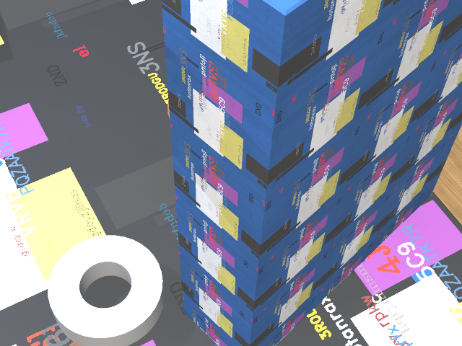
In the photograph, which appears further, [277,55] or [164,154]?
[164,154]

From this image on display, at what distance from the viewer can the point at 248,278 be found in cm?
35.2

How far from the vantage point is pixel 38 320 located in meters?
0.46

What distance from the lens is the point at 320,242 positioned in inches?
15.19

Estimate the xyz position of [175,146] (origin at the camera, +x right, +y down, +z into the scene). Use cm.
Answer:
(-2.4, -1.2, 32.5)

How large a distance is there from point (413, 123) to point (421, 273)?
14.7cm

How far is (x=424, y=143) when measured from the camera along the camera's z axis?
41.9cm

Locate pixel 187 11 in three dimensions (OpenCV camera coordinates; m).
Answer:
(-0.015, -0.055, 0.250)

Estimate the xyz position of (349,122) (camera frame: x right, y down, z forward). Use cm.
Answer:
(4.9, -2.1, 30.7)

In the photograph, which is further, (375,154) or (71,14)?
(71,14)

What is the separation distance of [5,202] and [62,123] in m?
0.08

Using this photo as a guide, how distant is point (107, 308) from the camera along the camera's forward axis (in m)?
0.45

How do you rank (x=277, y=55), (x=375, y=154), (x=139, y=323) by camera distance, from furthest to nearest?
(x=139, y=323) → (x=375, y=154) → (x=277, y=55)

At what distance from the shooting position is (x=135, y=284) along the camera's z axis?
457 mm

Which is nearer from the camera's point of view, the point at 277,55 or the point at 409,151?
the point at 277,55

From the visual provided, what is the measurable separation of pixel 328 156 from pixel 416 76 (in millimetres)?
60

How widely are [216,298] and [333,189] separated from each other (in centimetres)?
10.0

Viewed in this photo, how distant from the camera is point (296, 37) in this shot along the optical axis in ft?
0.74

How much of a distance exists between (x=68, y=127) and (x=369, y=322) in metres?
0.26

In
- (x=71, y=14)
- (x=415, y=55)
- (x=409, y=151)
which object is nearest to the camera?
(x=415, y=55)

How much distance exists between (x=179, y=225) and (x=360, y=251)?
0.14m

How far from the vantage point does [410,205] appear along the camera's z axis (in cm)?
49.3

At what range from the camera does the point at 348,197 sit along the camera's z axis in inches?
14.69
